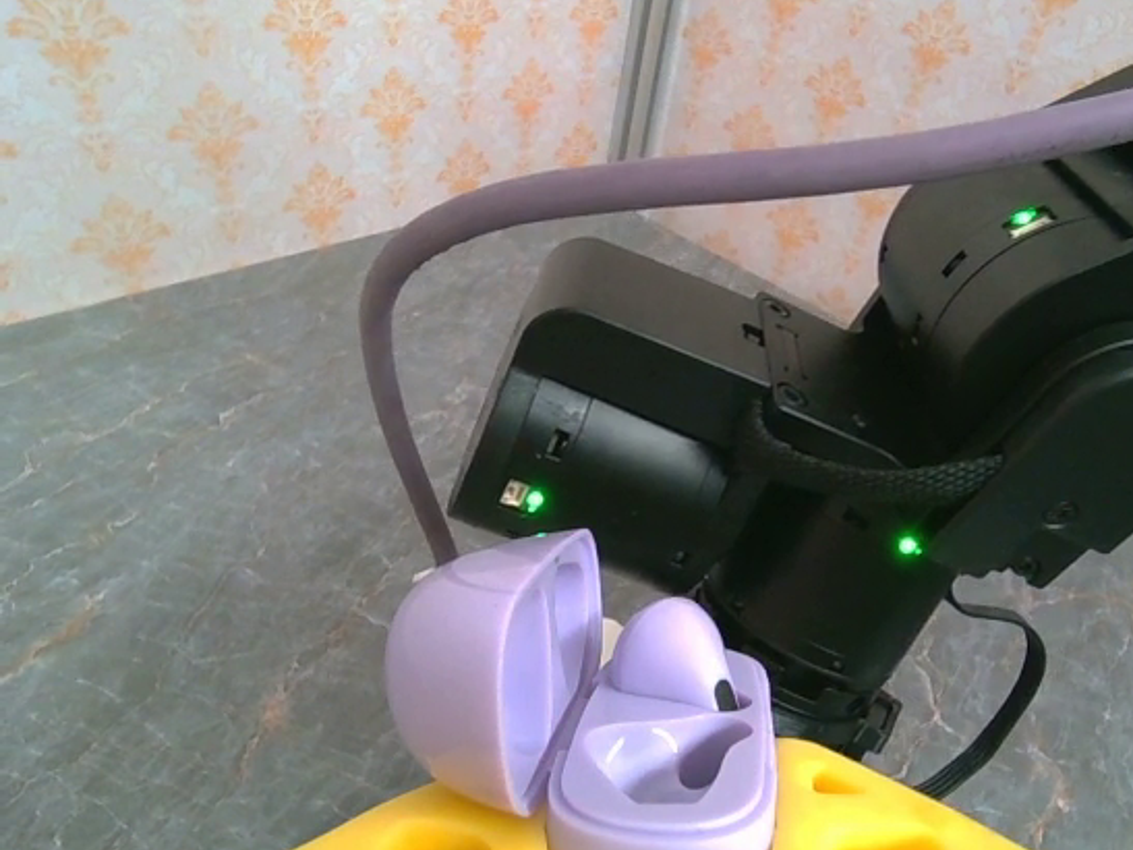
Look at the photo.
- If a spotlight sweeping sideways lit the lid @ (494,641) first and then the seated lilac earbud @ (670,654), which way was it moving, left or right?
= right
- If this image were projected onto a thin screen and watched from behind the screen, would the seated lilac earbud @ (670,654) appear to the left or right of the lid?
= left
